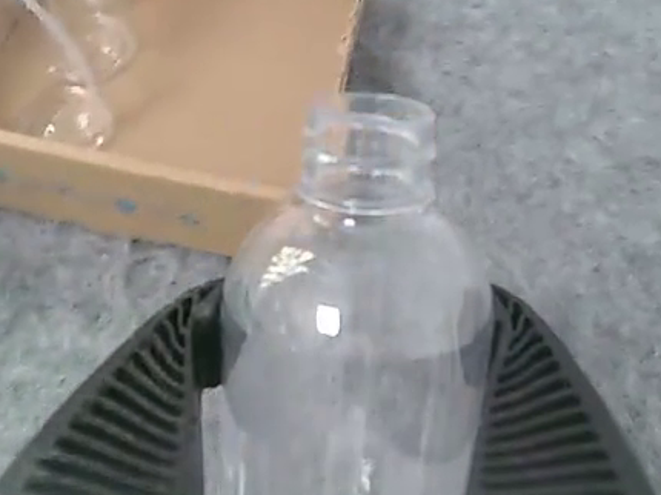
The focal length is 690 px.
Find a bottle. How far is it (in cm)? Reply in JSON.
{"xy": [357, 309], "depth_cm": 10.9}
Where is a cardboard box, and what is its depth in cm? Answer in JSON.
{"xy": [243, 17], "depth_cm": 32.3}
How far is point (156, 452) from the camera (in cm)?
9.1
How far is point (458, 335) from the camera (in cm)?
11.3
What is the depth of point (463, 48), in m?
0.34
